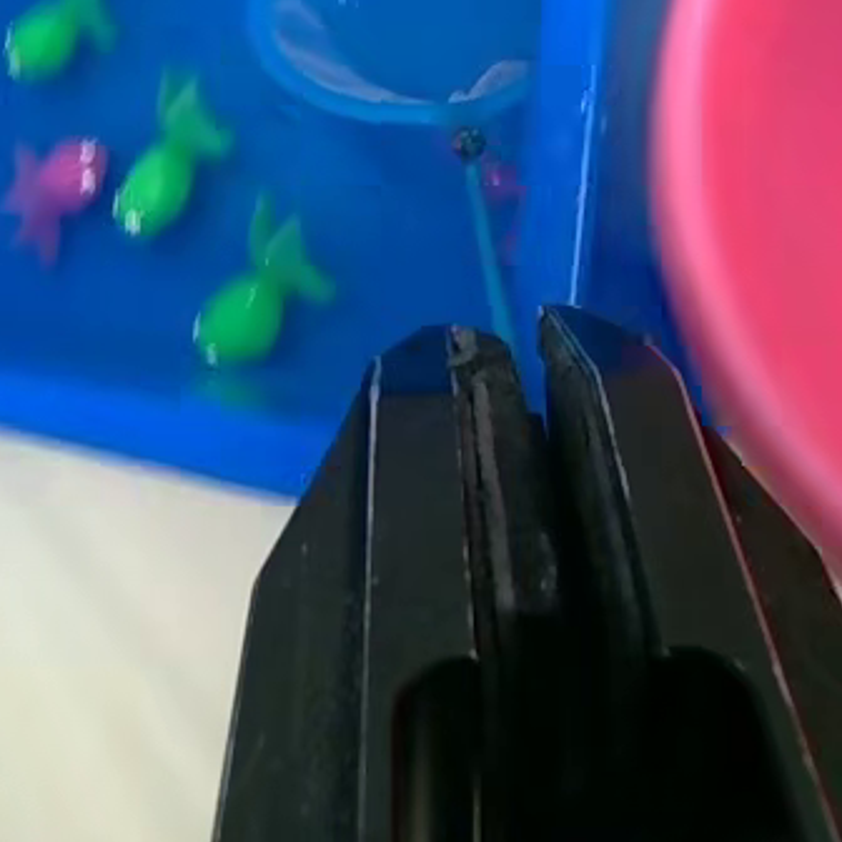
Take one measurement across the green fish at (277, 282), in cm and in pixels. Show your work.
True size ≈ 3.1 cm
Endpoints: (234, 365), (302, 236)
Apparent size = √((302 − 234)² + (365 − 236)²) = 146 px
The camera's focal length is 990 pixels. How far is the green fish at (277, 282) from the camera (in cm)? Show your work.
Depth = focal length × true size ÷ apparent size = 990 × 3.1 ÷ 146 = 21.0 cm
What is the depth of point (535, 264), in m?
0.109
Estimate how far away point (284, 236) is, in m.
0.201
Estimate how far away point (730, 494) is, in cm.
6.6
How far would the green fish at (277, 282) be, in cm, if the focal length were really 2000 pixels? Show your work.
Depth = focal length × true size ÷ apparent size = 2000 × 3.1 ÷ 146 = 42.5 cm
